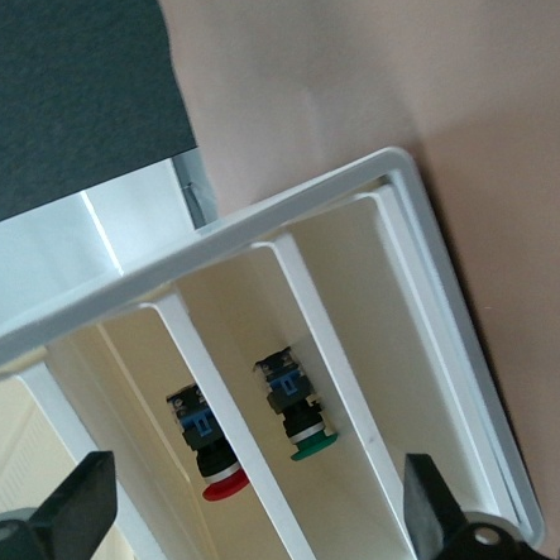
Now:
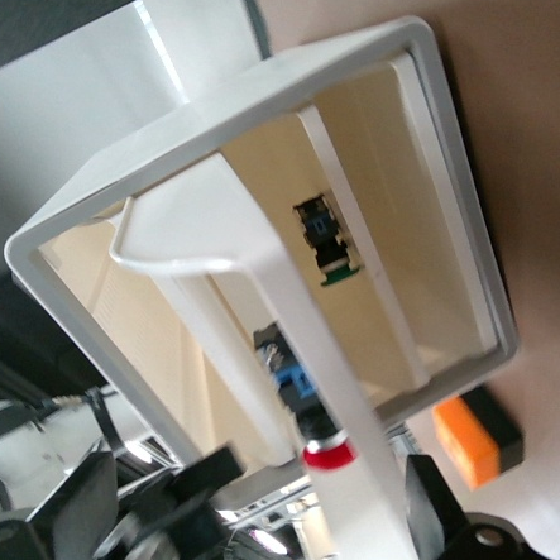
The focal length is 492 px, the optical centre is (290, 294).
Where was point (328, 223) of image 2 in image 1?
[297, 380]
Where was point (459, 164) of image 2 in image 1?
[454, 302]
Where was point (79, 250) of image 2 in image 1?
out of view
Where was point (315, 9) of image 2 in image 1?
[268, 168]
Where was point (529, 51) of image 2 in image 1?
[538, 163]
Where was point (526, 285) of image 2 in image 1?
[550, 441]
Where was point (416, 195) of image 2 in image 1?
[397, 344]
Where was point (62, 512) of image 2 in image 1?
on the gripper
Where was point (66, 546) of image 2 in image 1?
on the gripper
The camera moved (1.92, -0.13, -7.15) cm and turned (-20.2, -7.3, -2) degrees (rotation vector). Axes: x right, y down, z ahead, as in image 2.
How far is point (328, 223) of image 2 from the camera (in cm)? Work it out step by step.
Same point in image 1: (297, 380)
Lens distortion: small
Without the rotation = (297, 380) rotated by (20.2, 7.3, 2) degrees = (361, 206)
Shift in x = 361 - 328 = 33 px
Pixels from centre = 361 - 290 = 71 px
Depth = (focal length × move right - pixels from centre × move ahead) / shift = (492 × 1.92 - 71 × (-7.15)) / 33 = (944.64 - (-507.65)) / 33 = 1452.29 / 33 = 44.0 cm
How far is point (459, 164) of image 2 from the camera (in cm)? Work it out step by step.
Same point in image 1: (454, 302)
Lens distortion: small
Without the rotation = (454, 302) rotated by (20.2, 7.3, 2) degrees = (543, 125)
Shift in x = 543 - 459 = 84 px
Pixels from centre = 543 - 290 = 253 px
Depth = (focal length × move right - pixels from centre × move ahead) / shift = (492 × 1.92 - 253 × (-7.15)) / 84 = (944.64 - (-1808.95)) / 84 = 2753.59 / 84 = 32.8 cm
